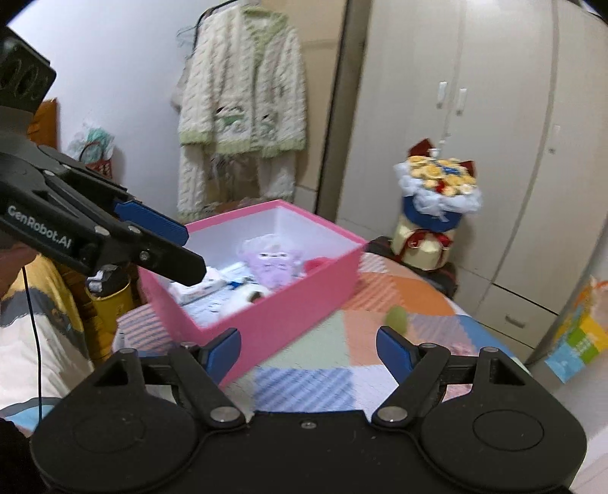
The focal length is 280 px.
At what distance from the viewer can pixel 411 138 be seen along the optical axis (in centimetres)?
89.3

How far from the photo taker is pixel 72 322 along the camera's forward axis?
79.6 centimetres

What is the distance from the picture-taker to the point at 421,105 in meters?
0.817

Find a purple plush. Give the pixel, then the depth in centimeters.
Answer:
[272, 262], 43.9 centimeters

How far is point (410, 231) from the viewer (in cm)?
83.6

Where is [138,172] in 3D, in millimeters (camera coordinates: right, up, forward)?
(-948, 541, 1326)

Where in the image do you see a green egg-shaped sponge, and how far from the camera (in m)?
[397, 317], 0.408 m

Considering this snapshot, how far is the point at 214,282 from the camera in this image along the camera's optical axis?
43.9 cm

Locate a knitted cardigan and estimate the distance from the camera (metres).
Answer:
[239, 106], 0.925 metres

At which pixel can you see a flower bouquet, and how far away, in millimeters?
[436, 205], 689 millimeters

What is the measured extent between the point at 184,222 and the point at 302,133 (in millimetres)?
632

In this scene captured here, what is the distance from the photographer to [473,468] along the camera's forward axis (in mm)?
34

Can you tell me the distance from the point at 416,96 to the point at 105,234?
1.041 metres

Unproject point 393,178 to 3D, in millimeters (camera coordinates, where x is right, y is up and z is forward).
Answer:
(322, 339, 995)

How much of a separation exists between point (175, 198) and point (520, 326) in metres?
1.945

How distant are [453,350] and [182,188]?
108.4cm

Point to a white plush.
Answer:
(247, 296)

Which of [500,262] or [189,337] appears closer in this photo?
[189,337]

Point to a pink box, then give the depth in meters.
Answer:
(304, 300), 0.352 meters

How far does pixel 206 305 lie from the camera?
41.6 centimetres

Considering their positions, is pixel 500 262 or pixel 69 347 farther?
pixel 500 262

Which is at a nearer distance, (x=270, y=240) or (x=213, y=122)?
(x=270, y=240)

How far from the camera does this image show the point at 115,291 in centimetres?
100.7
